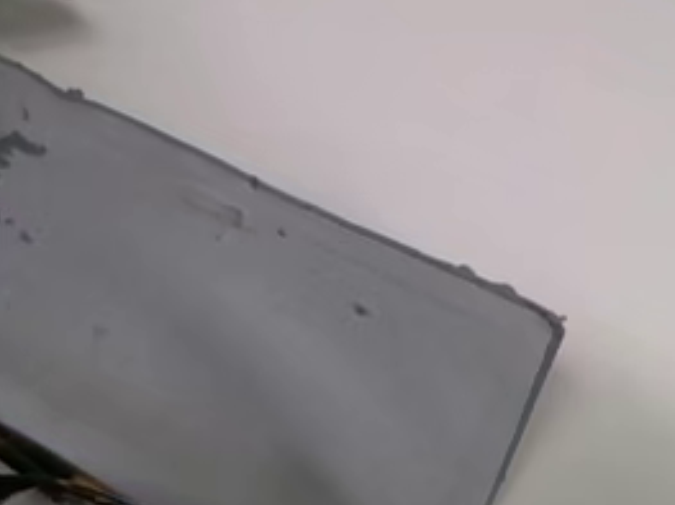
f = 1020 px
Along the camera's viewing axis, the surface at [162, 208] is 224 mm out.
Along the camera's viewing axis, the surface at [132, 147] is 224 mm out.
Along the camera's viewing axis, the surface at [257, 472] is 206 mm out.
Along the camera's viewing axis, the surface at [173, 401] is 214 mm out.
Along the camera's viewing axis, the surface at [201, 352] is 220 mm out.
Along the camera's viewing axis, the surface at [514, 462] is 212 mm out.
